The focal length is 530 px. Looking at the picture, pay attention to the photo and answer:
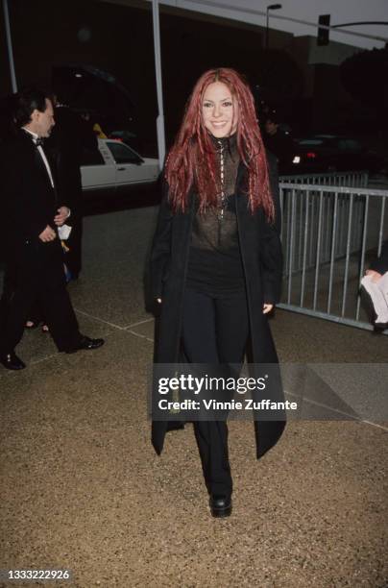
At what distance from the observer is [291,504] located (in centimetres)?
277

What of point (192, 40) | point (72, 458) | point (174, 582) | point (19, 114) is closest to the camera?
point (174, 582)

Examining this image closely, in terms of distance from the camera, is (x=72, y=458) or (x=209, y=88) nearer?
(x=209, y=88)

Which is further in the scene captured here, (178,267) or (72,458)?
(72,458)

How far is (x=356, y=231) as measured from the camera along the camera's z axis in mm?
9242

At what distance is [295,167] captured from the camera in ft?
57.7

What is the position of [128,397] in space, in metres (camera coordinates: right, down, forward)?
(-0.48, 0.76, 3.87)

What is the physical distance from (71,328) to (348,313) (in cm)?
297

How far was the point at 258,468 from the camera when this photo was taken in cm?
307

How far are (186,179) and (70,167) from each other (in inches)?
137

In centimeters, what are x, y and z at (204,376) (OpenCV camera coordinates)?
(5, 41, 265)

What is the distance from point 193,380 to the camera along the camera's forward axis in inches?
105

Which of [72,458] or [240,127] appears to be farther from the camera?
[72,458]

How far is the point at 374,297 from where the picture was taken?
2582 mm

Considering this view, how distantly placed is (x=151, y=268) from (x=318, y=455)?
5.02 feet

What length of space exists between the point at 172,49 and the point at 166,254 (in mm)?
31590

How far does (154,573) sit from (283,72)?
42618 millimetres

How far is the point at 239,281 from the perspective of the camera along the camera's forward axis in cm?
263

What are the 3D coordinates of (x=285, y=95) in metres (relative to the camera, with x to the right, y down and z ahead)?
(7.38, -15.95, 42.38)

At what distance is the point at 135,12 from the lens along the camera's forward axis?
26.8m

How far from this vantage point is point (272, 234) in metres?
2.66

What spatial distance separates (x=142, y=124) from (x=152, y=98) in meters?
1.63

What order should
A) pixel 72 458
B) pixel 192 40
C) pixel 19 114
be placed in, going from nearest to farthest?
pixel 72 458, pixel 19 114, pixel 192 40
